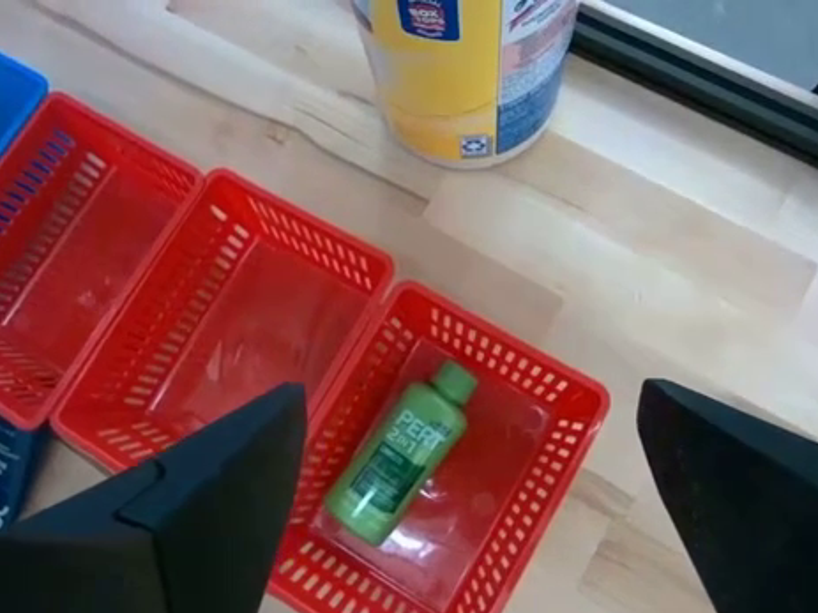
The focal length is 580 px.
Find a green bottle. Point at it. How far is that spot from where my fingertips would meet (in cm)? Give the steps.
Where the fingertips would meet: at (487, 415), depth ~ 10.9 cm
Green bottle: at (400, 454), depth ~ 28.7 cm
Forward = object depth - fingertip depth = 28.7 - 10.9 = 17.8 cm
Right of the fingertips ~ -2.6 cm
Down from the fingertips ~ 5.0 cm
Total distance = sqrt(forward**2 + right**2 + down**2) = sqrt(17.8**2 + (-2.6)**2 + 5.0**2) = 18.7 cm
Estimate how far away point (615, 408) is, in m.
0.31
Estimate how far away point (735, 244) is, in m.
0.33
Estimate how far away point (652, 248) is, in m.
0.33
